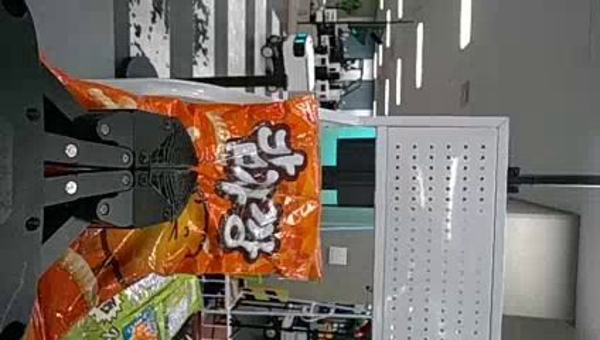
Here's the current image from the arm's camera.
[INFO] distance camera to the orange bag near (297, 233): 26.3 centimetres
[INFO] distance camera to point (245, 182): 25.2 centimetres
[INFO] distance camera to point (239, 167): 25.1 centimetres
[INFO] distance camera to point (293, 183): 25.9 centimetres
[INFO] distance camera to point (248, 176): 25.2 centimetres
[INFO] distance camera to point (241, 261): 25.8 centimetres
